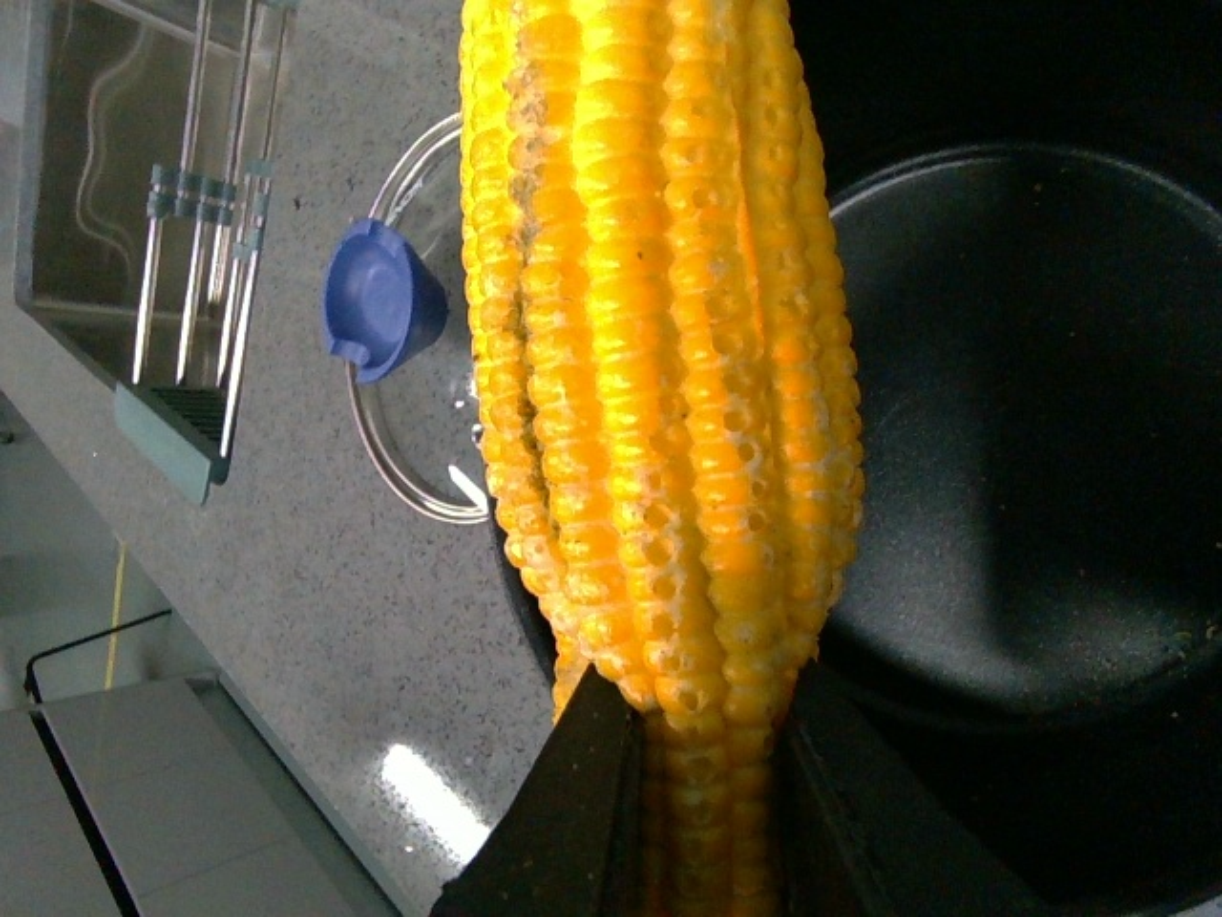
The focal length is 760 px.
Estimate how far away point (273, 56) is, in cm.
43.4
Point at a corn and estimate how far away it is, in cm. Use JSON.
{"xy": [659, 365], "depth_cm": 7.8}
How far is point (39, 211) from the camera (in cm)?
79.7
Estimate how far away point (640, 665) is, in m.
0.080
